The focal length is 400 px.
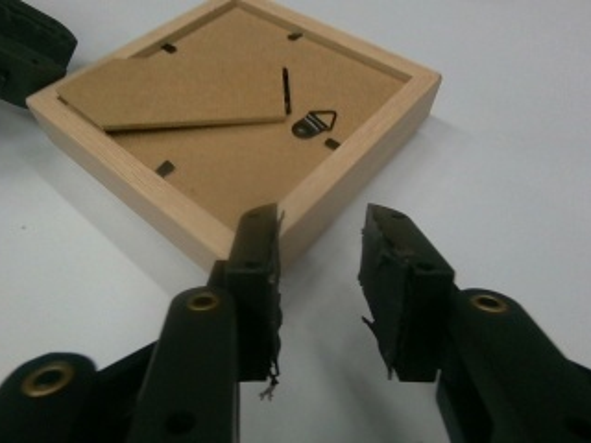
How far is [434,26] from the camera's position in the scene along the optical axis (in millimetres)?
245

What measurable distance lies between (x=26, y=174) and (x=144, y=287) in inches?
3.28

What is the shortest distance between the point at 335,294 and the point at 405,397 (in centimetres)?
3.9

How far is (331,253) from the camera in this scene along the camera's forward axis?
0.15 m

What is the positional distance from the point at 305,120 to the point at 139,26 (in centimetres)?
15.6

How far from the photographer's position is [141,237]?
0.15m

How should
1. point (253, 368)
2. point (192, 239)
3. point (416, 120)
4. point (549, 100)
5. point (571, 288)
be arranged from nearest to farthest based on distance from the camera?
point (253, 368) → point (192, 239) → point (571, 288) → point (416, 120) → point (549, 100)

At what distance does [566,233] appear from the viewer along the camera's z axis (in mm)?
160

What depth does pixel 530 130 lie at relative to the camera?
7.63 inches

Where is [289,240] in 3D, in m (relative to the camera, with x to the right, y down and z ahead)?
(-0.002, 0.006, 0.128)

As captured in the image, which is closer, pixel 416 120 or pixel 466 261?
pixel 466 261

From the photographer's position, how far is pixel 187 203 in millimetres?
127

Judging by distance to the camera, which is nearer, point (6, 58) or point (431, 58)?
point (6, 58)

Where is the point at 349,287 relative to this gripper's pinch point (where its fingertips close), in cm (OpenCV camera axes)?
(1.4, 1.7, 3.3)

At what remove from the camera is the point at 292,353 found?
0.430ft

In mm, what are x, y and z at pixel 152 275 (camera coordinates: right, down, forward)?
(-53, 20, 146)

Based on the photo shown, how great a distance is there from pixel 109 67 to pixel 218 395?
6.28 inches

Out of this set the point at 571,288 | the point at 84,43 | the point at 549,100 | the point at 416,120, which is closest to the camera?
the point at 571,288

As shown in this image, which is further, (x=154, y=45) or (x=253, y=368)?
(x=154, y=45)

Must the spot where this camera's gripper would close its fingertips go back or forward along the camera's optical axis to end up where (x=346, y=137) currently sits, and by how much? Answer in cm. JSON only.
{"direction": "forward", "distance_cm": 3.8}

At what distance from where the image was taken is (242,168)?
0.461ft

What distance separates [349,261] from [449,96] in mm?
112

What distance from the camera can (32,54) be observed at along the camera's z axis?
163 mm

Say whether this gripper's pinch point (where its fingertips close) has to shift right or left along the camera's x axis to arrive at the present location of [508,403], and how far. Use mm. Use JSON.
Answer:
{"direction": "right", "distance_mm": 22}

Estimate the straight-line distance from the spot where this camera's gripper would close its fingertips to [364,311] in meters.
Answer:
0.04

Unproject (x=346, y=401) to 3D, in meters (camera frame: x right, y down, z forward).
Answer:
(0.015, 0.055, 0.123)

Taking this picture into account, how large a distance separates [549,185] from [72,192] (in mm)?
203
